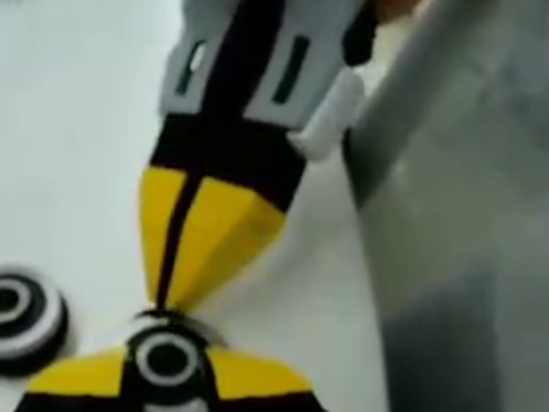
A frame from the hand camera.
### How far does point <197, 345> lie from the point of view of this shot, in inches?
5.2 inches

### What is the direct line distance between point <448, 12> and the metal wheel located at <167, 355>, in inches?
9.9 inches

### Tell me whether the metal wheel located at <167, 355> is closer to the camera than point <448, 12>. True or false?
true

